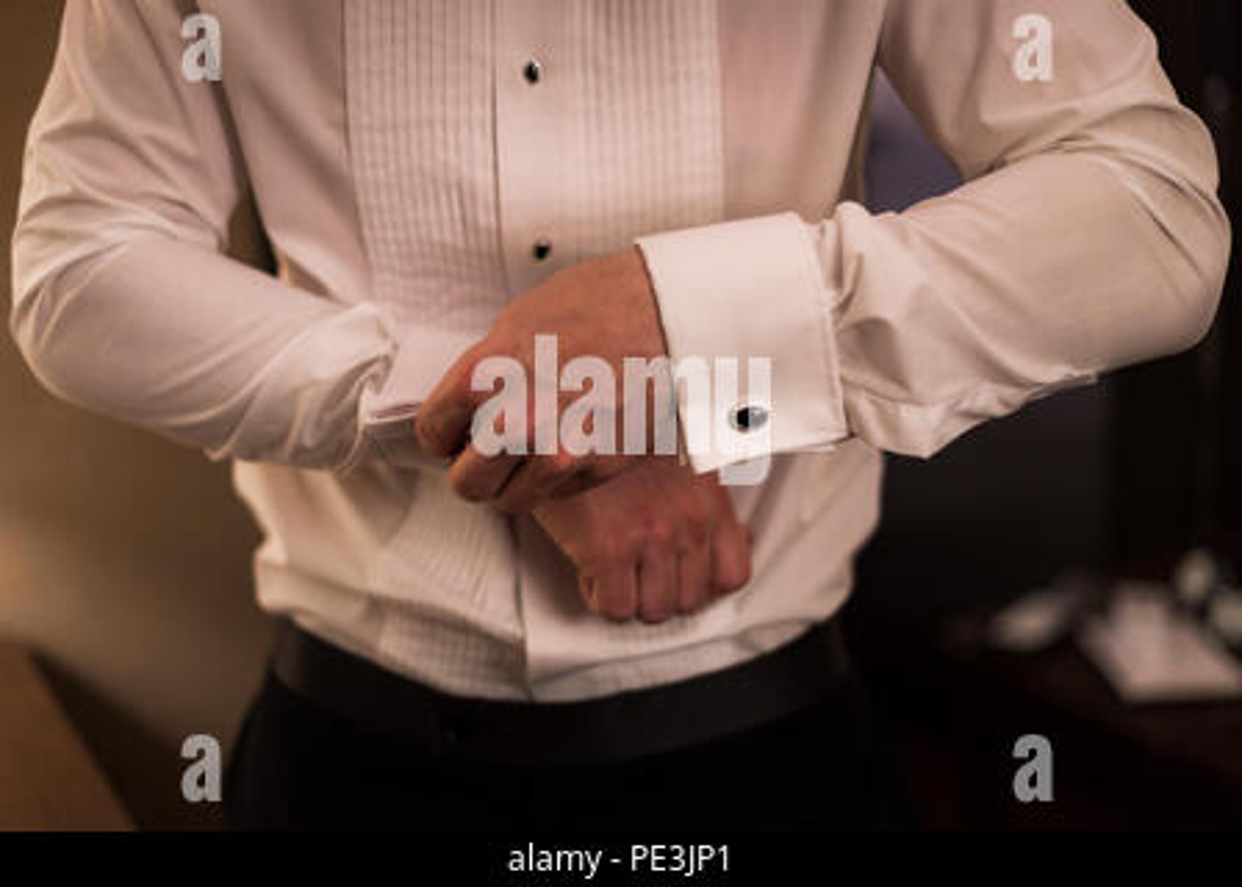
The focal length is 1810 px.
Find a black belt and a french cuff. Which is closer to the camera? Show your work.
Black belt: pixel (566, 722), depth ≈ 102.4 cm
French cuff: pixel (749, 339), depth ≈ 86.6 cm
Compare the depths: 86.6 < 102.4
Closer to the camera: french cuff
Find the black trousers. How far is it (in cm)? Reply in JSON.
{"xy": [564, 799], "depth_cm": 102.6}
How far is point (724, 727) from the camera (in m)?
1.04
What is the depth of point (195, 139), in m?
0.95
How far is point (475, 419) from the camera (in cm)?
86.9
